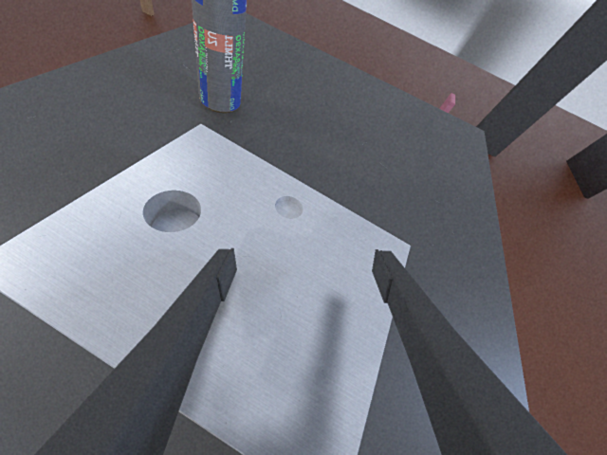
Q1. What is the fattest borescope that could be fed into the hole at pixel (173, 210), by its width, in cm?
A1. 3.4

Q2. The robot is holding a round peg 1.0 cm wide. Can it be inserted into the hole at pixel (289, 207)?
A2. yes

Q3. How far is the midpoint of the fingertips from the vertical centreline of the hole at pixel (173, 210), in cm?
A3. 8.9

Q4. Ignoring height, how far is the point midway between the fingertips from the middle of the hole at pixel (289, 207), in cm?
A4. 5.4

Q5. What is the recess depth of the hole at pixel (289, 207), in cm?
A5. 0.6

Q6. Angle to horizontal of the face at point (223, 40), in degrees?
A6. 90

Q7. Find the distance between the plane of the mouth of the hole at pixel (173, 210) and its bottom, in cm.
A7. 2.2

